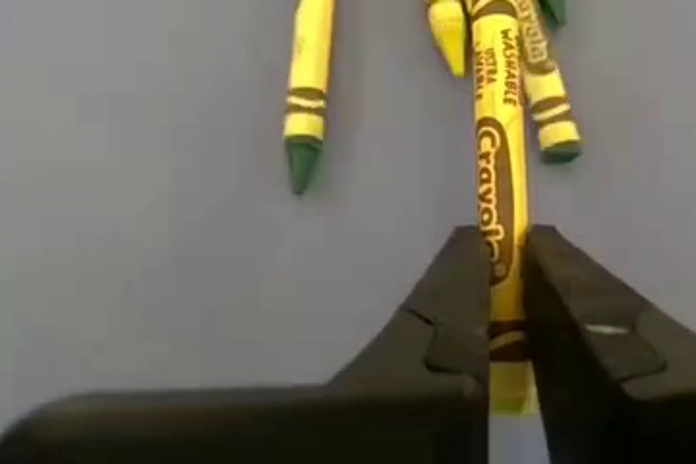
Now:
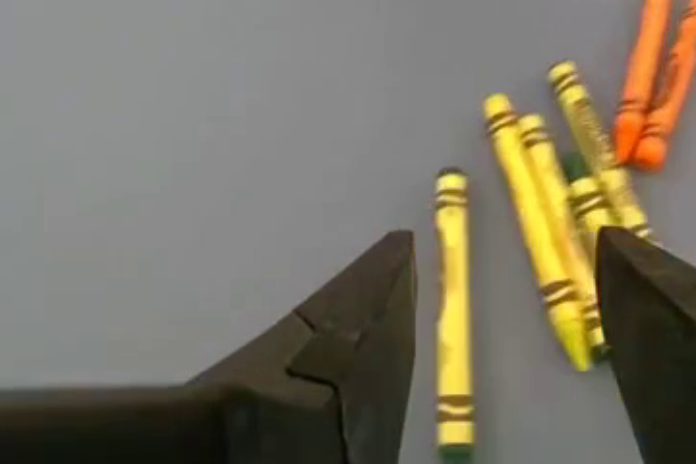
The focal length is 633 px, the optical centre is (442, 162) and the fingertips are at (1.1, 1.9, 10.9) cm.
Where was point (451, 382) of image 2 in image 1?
[303, 75]
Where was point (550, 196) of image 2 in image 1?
out of view
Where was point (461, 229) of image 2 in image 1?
out of view
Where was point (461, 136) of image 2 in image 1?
out of view
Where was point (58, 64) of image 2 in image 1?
out of view
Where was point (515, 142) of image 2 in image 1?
out of view
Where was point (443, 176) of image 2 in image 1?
out of view
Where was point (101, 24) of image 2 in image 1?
out of view
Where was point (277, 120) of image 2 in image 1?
out of view
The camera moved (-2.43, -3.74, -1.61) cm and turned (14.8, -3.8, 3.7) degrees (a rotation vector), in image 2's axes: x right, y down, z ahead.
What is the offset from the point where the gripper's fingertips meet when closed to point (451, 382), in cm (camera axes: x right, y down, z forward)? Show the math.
Match in image 1: (303, 75)
Lens distortion: small
With the camera's turn undone = (303, 75) rotated by (-14.8, 3.8, -3.7) degrees = (347, 247)
Parallax in y = 247 − 382 = -135 px
Pixels from centre = 247 − 162 = 85 px
Depth = (focal length × move down − pixels from centre × move ahead) / parallax = (633 × (-3.74) − 85 × (-1.61)) / (-135) = (-2367.42 − (-136.85)) / (-135) = -2230.57 / (-135) = 16.5 cm
Right of the camera = (x − centre x) × depth / focal length = (451 − 442) × 16.5 / 633 = 0.2 cm
Down from the camera = (y − centre y) × depth / focal length = (382 − 162) × 16.5 / 633 = 5.7 cm
From the fingertips = (right, down, depth) − fingertips = (0.2, 5.7, 16.5) − (1.1, 1.9, 10.9) = (-0.9, 3.8, 5.6) cm
Between the fingers? no
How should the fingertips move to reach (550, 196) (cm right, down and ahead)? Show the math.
Match in image 1: out of view, so can't triangulate
Depth ≈ 18.9 cm
Right of the camera = (x − centre x) × depth / focal length = (550 − 442) × 18.9 / 633 = 3.2 cm
Down from the camera = (y − centre y) × depth / focal length = (196 − 162) × 18.9 / 633 = 1.0 cm
From the fingertips = (right, down, depth) − fingertips = (3.2, 1.0, 18.9) − (1.1, 1.9, 10.9) = (2.1, -0.9, 8.0) cm
Between the fingers? no
